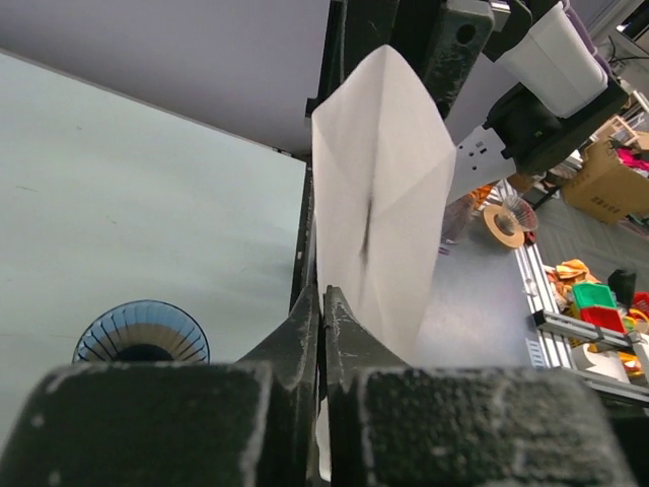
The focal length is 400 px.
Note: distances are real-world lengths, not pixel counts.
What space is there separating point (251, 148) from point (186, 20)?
9.19 inches

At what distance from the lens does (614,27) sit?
622 mm

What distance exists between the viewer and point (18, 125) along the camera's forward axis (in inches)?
22.87

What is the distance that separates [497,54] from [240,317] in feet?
1.447

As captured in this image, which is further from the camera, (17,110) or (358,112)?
(17,110)

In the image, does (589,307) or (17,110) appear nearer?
(17,110)

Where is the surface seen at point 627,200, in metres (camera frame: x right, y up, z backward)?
(2.268, 0.349, -2.972)

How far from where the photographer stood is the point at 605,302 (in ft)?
6.215

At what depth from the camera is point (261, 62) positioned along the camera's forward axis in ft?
2.305

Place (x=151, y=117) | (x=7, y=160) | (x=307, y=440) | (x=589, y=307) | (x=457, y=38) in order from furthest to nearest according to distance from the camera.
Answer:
(x=589, y=307)
(x=151, y=117)
(x=7, y=160)
(x=457, y=38)
(x=307, y=440)

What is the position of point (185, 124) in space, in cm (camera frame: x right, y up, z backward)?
(-26.1, 22.3, -71.9)

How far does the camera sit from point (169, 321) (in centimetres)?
33.9

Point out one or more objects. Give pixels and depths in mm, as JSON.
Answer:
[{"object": "dripper", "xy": [142, 335], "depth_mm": 346}]

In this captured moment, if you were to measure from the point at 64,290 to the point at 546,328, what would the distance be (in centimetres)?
85.0

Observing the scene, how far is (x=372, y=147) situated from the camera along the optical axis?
13.0 cm

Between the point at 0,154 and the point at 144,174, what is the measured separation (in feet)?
0.601

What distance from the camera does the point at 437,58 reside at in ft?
0.592

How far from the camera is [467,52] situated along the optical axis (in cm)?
17.9
